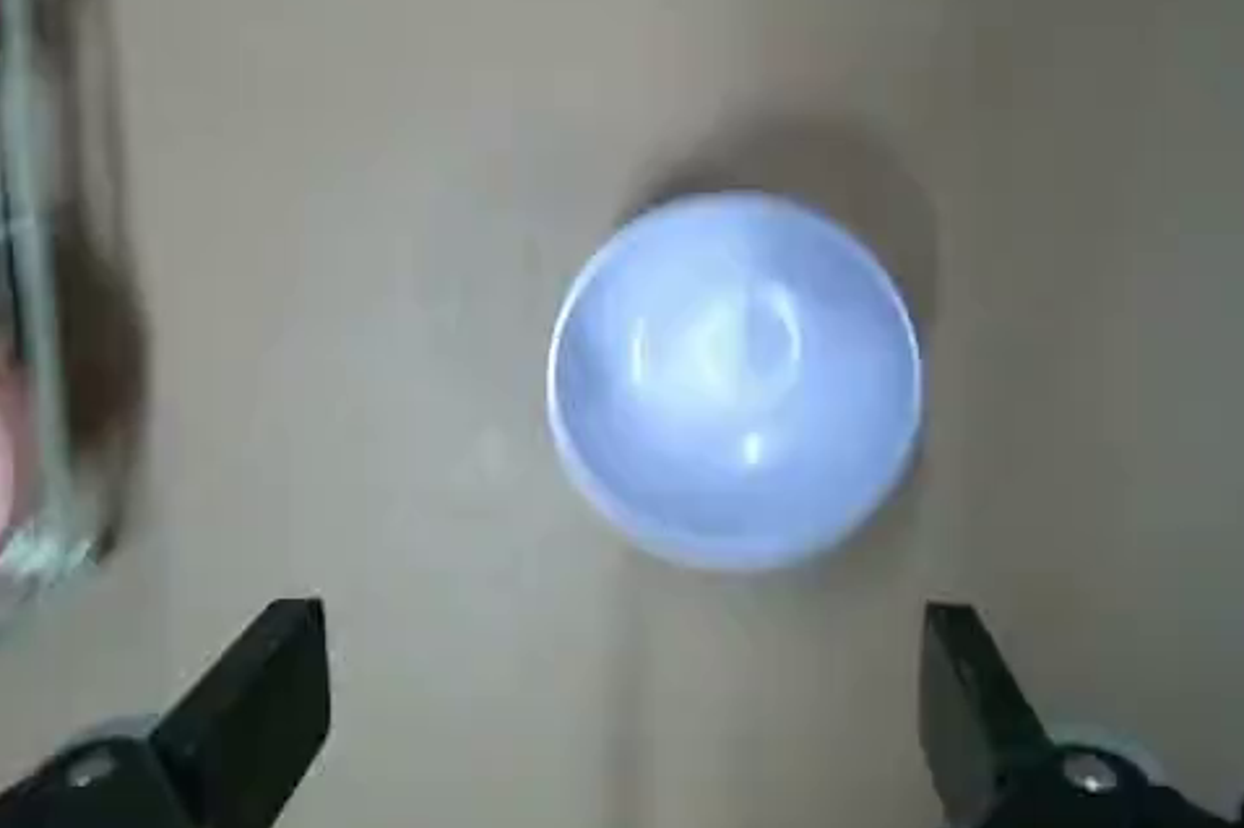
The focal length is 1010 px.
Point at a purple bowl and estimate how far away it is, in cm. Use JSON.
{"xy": [737, 376], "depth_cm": 41.7}
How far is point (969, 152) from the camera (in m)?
0.409
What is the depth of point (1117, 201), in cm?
41.0
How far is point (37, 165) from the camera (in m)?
0.424
